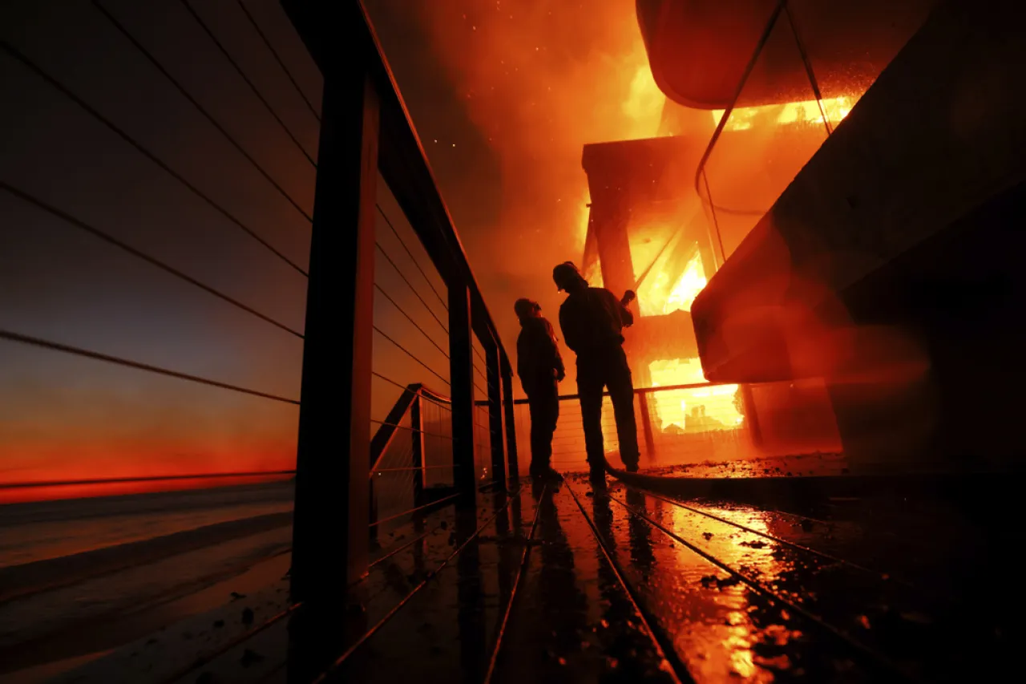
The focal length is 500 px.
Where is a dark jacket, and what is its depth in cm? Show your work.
Location: (538, 355)
Edges: (535, 318), (539, 390)
Size in the image = √((539 - 535)² + (390 - 318)²) = 72 px
Actual size ≈ 70.8 cm
Depth = focal length × actual size / size in the image = 500 × 70.8 / 72 = 491.7 cm
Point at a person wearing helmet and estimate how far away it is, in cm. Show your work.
Location: (599, 362)
Edges: (571, 263), (630, 471)
Size in the image = √((630 - 571)² + (471 - 263)²) = 216 px
Actual size ≈ 177.7 cm
Depth = focal length × actual size / size in the image = 500 × 177.7 / 216 = 411.3 cm
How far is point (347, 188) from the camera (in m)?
1.654
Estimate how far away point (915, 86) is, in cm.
184.8
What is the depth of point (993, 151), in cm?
167.5
